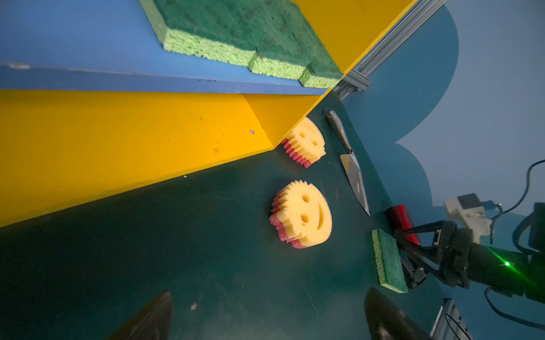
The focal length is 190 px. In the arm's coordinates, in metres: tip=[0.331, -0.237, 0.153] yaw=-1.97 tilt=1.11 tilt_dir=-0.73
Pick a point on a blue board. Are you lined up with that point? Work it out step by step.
Blue board: at (86, 45)
Spot straight below the gripper: (189, 306)
Gap right in the image ~ -0.105 m
Gap up in the image ~ 0.096 m
Image right, in the arm's axes = (cos(yaw), sin(yaw)) = (cos(-1.97), sin(-1.97)) = (-0.389, -0.921)
Image up, in the arm's axes = (-sin(yaw), cos(yaw)) = (0.921, -0.389)
Move = gap right * image right + gap up * image up = -0.105 * (-0.389, -0.921) + 0.096 * (0.921, -0.389) = (0.129, 0.059) m
New position = tip + move = (0.331, -0.237) + (0.129, 0.059) = (0.460, -0.178) m
Distance to move = sqrt(0.129**2 + 0.059**2) = 0.142 m
Lined up (within 0.02 m)? 0.142 >= 0.02, so no
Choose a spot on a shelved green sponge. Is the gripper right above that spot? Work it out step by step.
Shelved green sponge: at (258, 34)
Spot straight below the gripper: (189, 306)
Gap right in the image ~ -0.025 m, after correcting for the viewing angle (in raw pixels, the point is right of the landing spot)
Gap up in the image ~ 0.174 m
Image right, in the arm's axes = (cos(yaw), sin(yaw)) = (cos(-1.97), sin(-1.97)) = (-0.389, -0.921)
Image up, in the arm's axes = (-sin(yaw), cos(yaw)) = (0.921, -0.389)
Move = gap right * image right + gap up * image up = -0.025 * (-0.389, -0.921) + 0.174 * (0.921, -0.389) = (0.170, -0.045) m
New position = tip + move = (0.331, -0.237) + (0.170, -0.045) = (0.501, -0.282) m
Distance to move = sqrt(0.170**2 + (-0.045)**2) = 0.176 m
Lined up (within 0.02 m)? 0.176 >= 0.02, so no
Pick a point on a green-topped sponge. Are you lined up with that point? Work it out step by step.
Green-topped sponge: at (385, 244)
Spot straight below the gripper: (189, 306)
Gap right in the image ~ 0.402 m
Gap up in the image ~ 0.113 m
Image right, in the arm's axes = (cos(yaw), sin(yaw)) = (cos(-1.97), sin(-1.97)) = (-0.389, -0.921)
Image up, in the arm's axes = (-sin(yaw), cos(yaw)) = (0.921, -0.389)
Move = gap right * image right + gap up * image up = 0.402 * (-0.389, -0.921) + 0.113 * (0.921, -0.389) = (-0.052, -0.414) m
New position = tip + move = (0.331, -0.237) + (-0.052, -0.414) = (0.279, -0.651) m
Distance to move = sqrt((-0.052)**2 + (-0.414)**2) = 0.417 m
Lined up (within 0.02 m)? 0.417 >= 0.02, so no
